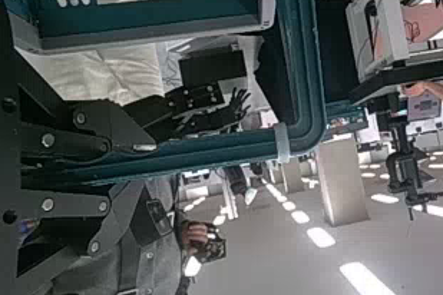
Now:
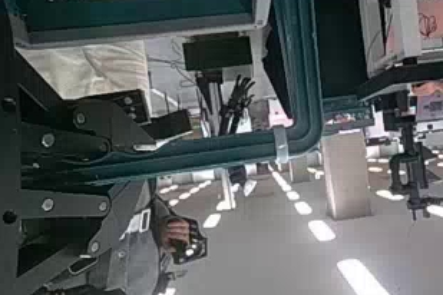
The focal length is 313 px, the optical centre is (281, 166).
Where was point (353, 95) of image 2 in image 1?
[346, 100]
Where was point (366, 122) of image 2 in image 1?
[360, 125]
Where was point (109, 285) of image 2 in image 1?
[138, 285]
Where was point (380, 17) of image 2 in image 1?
[367, 26]
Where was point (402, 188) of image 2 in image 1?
[399, 185]
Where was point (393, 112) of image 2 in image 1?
[386, 113]
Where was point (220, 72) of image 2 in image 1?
[215, 85]
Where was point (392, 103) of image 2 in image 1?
[384, 105]
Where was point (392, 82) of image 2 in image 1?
[383, 84]
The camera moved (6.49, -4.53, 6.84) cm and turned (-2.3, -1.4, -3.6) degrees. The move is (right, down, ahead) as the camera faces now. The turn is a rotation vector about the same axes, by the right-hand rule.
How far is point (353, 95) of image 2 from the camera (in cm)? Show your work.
In image 1: (346, 100)
Lens distortion: small
Corrected for the turn = (346, 100) rotated by (2.3, 1.4, 3.6) degrees = (359, 91)
Disparity in x = 359 - 353 = 6 px, too small to triangulate
Estimated depth ≈ 234.6 cm
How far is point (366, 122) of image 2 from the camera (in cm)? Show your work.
In image 1: (360, 125)
Lens distortion: small
Corrected for the turn = (360, 125) rotated by (2.3, 1.4, 3.6) degrees = (372, 117)
Disparity in x = 372 - 366 = 6 px, too small to triangulate
Estimated depth ≈ 239.1 cm
